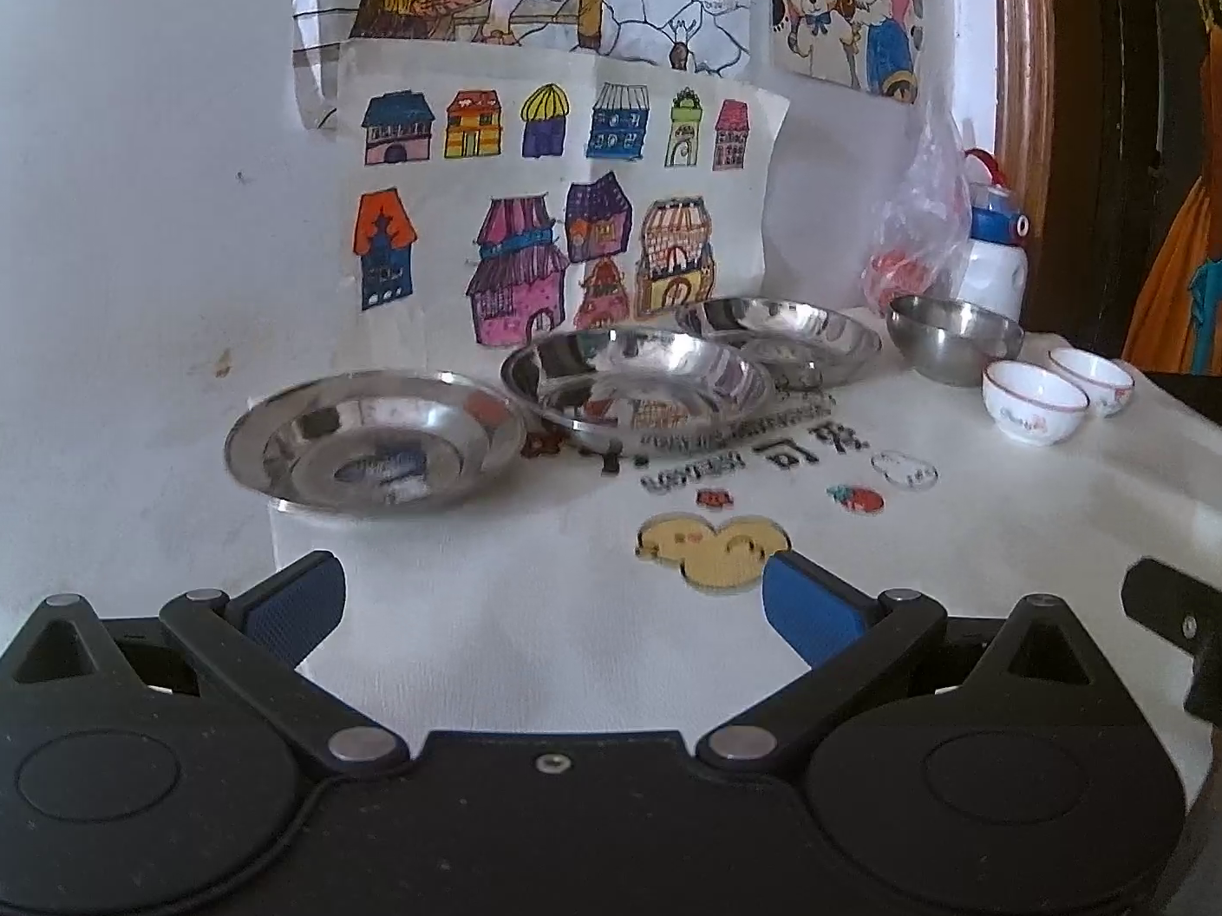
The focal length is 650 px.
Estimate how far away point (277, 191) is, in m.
0.368
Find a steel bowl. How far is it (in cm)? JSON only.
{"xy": [948, 341], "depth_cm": 42.5}
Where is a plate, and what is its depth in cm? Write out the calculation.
Location: (644, 392)
Endpoints: (509, 391), (772, 391)
Apparent size = 772 − 509 = 263 px
Real size ≈ 15.5 cm
Distance from the camera = focal length × real size ÷ apparent size = 650 × 15.5 ÷ 263 = 38.3 cm
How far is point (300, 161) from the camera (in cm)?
36.7
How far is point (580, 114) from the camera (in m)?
0.436
